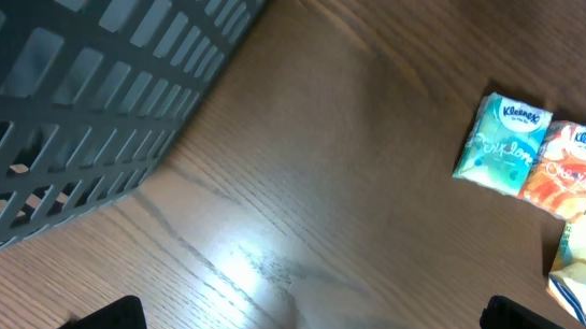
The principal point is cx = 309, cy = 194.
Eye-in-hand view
**Question:** quick one: x, y, z of the teal packet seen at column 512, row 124 from the camera in centimeters? axes x right, y forward, z up.
**Answer:** (16.5, 28.1, 5.7)

